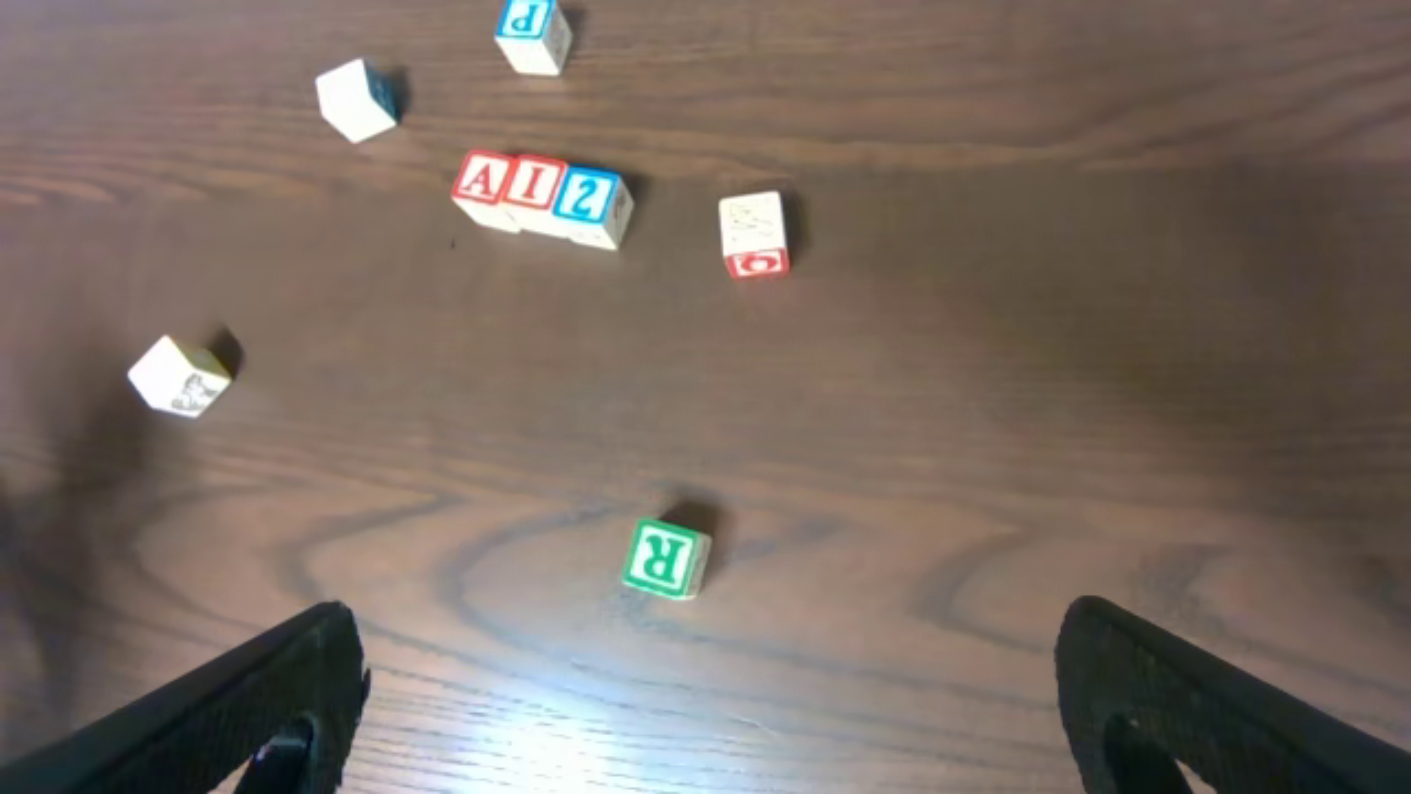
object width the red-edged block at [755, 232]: 3.0 cm
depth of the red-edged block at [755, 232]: 34.3 cm
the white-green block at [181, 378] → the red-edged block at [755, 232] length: 32.0 cm
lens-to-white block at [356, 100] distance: 41.2 cm
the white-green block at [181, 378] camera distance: 38.8 cm
